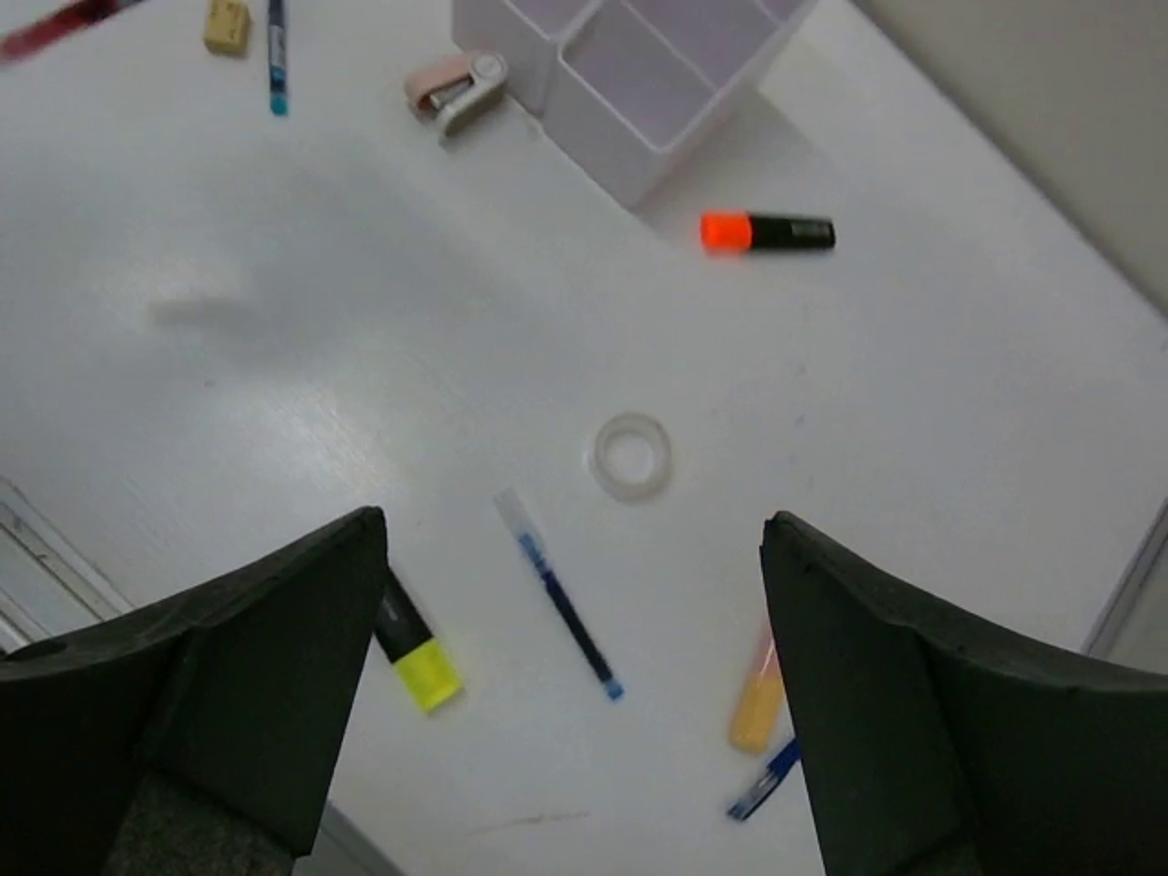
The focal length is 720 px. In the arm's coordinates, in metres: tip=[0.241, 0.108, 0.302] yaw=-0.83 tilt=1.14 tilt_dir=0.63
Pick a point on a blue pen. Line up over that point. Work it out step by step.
Blue pen: pixel (513, 511)
Spot straight below the gripper: (480, 584)
Error right in the picture ≈ 0.018 m
Error up in the picture ≈ 0.043 m
Picture right, in the arm's axes = (cos(yaw), sin(yaw)) = (cos(-0.83), sin(-0.83)) = (0.675, -0.738)
Picture up, in the arm's axes = (-sin(yaw), cos(yaw)) = (0.738, 0.675)
Move = error right * picture right + error up * picture up = 0.018 * (0.675, -0.738) + 0.043 * (0.738, 0.675) = (0.044, 0.016) m
Target = tip + move = (0.241, 0.108) + (0.044, 0.016) = (0.285, 0.124) m
Distance to move = sqrt(0.044^2 + 0.016^2) = 0.047 m
Already lined up (within 0.02 m)? 0.047 >= 0.02, so no
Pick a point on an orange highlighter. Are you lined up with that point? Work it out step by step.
Orange highlighter: pixel (760, 701)
Spot straight below the gripper: (480, 584)
Error right in the picture ≈ 0.171 m
Error up in the picture ≈ -0.070 m
Picture right, in the arm's axes = (cos(yaw), sin(yaw)) = (cos(-0.83), sin(-0.83)) = (0.675, -0.738)
Picture up, in the arm's axes = (-sin(yaw), cos(yaw)) = (0.738, 0.675)
Move = error right * picture right + error up * picture up = 0.171 * (0.675, -0.738) + (-0.070) * (0.738, 0.675) = (0.064, -0.173) m
Target = tip + move = (0.241, 0.108) + (0.064, -0.173) = (0.305, -0.065) m
Distance to move = sqrt(0.064^2 + (-0.173)^2) = 0.184 m
Lined up (within 0.02 m)? 0.184 >= 0.02, so no
